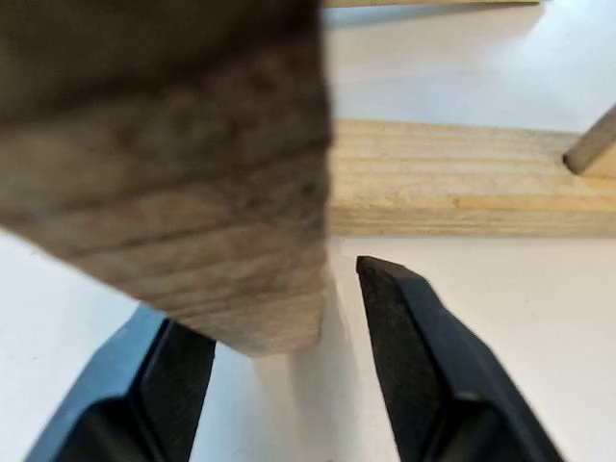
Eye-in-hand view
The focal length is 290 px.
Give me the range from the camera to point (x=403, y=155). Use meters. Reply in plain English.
The depth of point (x=403, y=155) is 0.124 meters.
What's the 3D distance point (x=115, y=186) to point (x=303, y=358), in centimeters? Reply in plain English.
Taking depth into account, point (x=115, y=186) and point (x=303, y=358) are 8.9 centimeters apart.
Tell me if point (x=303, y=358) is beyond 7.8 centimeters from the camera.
Yes
